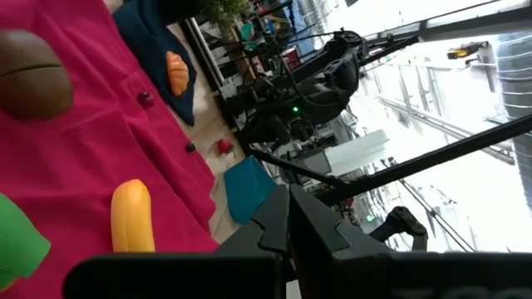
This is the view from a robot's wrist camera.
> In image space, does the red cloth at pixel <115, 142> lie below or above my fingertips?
above
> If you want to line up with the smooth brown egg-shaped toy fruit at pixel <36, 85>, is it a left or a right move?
left
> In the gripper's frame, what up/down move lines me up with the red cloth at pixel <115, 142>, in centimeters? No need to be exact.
down by 3 centimeters
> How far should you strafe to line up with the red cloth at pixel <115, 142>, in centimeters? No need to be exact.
left by 17 centimeters
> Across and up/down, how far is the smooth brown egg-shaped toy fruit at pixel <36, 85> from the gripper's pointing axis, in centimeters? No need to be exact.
left by 17 centimeters, up by 4 centimeters
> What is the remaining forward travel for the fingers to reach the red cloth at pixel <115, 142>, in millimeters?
170 millimeters
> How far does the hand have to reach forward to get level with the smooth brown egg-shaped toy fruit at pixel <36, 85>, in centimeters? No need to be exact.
9 centimeters
